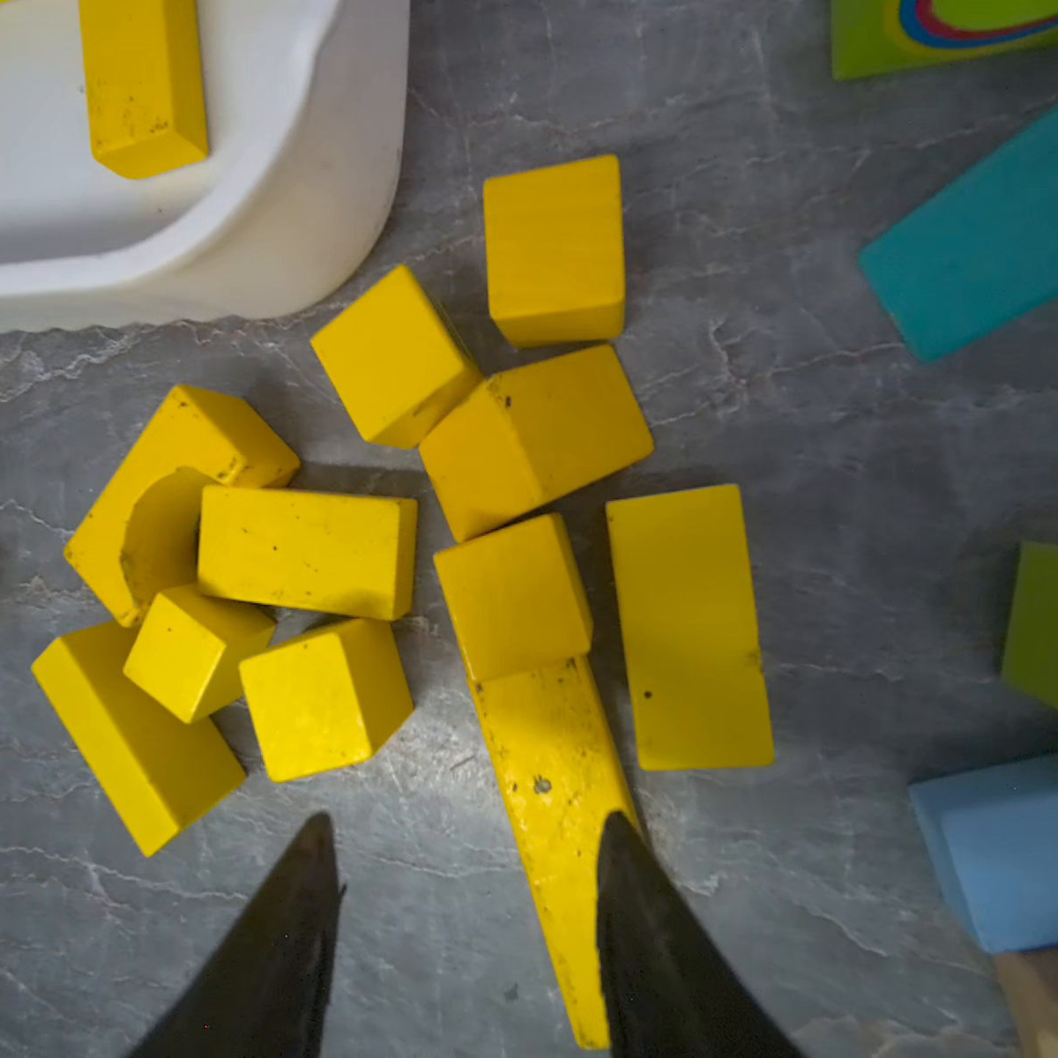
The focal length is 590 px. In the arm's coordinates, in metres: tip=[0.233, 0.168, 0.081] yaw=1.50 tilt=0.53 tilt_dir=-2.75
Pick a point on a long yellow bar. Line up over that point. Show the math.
Long yellow bar: pixel (544, 778)
Where the gripper would land: (517, 734)
Offset right in the picture ~ 0.007 m
Offset up in the picture ~ -0.010 m
Picture right, in the arm's axes = (cos(yaw), sin(yaw)) = (cos(1.50), sin(1.50)) = (0.071, 0.997)
Picture up, in the arm's axes = (-sin(yaw), cos(yaw)) = (-0.997, 0.071)
Move = offset right * picture right + offset up * picture up = 0.007 * (0.071, 0.997) + (-0.010) * (-0.997, 0.071) = (0.010, 0.006) m
Goal = tip + move = (0.233, 0.168) + (0.010, 0.006) = (0.243, 0.174) m
Distance to move = sqrt(0.010**2 + 0.006**2) = 0.012 m
Already lined up (within 0.02 m)? 0.012 < 0.02, so yes
